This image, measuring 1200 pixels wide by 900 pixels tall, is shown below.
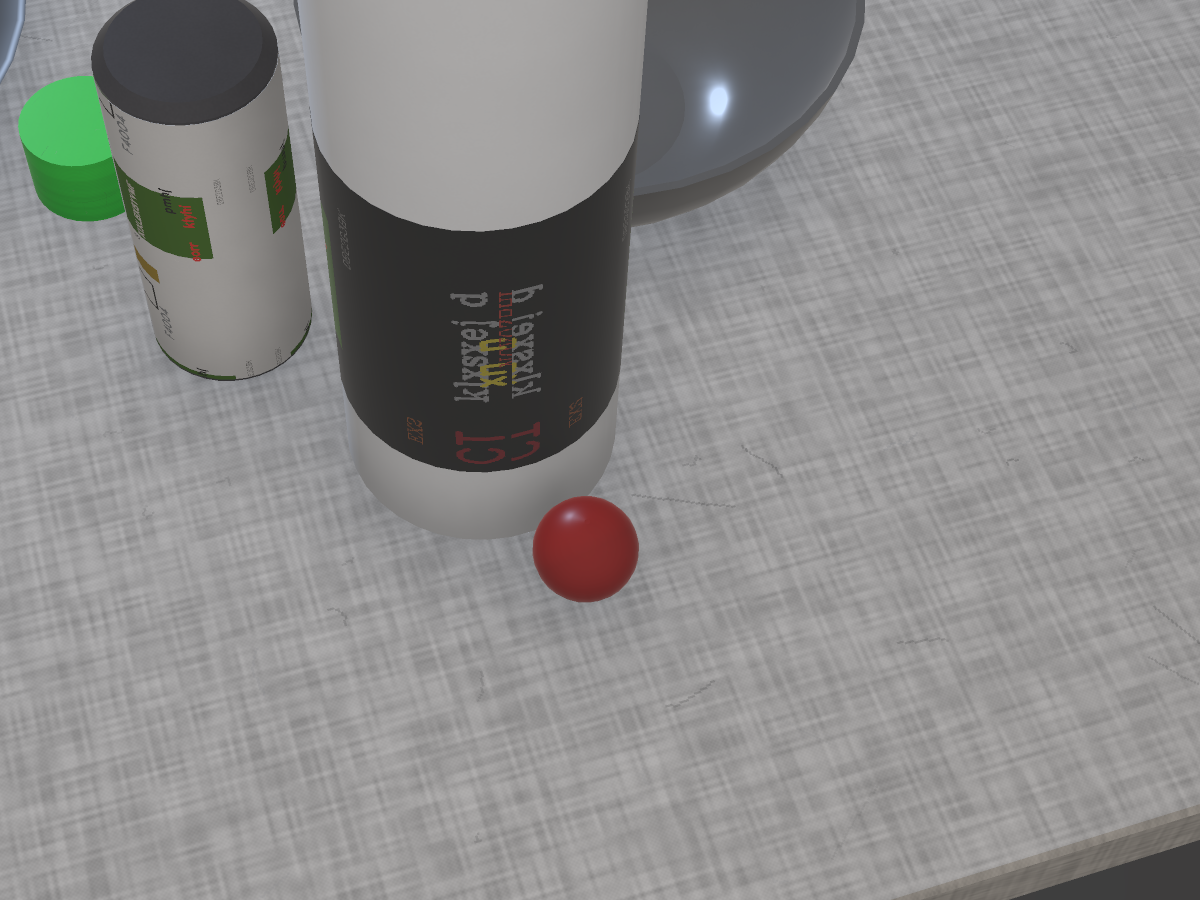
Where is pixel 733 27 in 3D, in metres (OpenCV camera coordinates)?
(0.049, -0.155, 0.781)

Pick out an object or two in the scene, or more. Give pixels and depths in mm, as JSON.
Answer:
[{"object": "ball", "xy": [585, 549], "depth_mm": 640}]

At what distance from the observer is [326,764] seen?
0.632 m

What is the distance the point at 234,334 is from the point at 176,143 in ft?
0.303

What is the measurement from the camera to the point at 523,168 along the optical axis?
1.736ft

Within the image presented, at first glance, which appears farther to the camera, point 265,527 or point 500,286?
point 265,527

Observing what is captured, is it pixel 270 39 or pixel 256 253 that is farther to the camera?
pixel 256 253

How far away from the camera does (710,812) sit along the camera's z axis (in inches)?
24.73

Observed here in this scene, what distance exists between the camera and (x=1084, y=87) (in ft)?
2.598

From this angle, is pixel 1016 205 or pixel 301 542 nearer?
pixel 301 542

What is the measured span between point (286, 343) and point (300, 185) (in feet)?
0.260

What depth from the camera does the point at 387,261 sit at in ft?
1.860

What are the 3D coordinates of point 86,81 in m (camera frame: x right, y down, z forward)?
(-0.178, -0.127, 0.737)

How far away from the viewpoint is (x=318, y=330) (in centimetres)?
71.9

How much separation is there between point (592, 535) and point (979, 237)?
20.2 centimetres

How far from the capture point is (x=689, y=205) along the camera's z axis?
0.693 m

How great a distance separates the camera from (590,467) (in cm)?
67.3

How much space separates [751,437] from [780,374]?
0.091 ft
